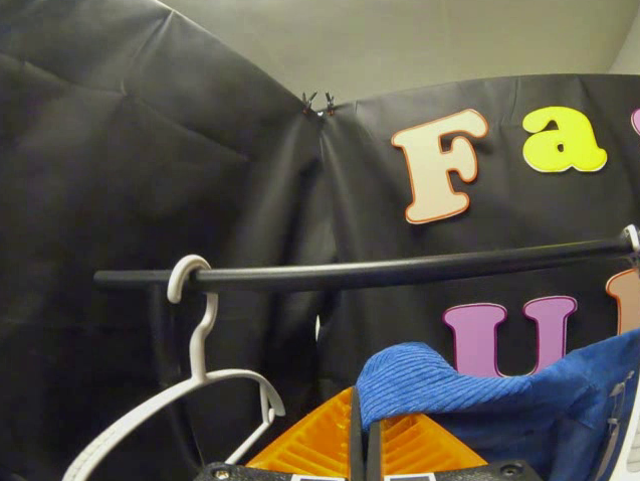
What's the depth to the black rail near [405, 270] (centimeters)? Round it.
18 centimeters from the camera.
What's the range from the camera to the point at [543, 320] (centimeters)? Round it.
It's about 55 centimeters away.
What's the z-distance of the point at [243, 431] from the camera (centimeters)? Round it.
It's roughly 50 centimeters from the lens.
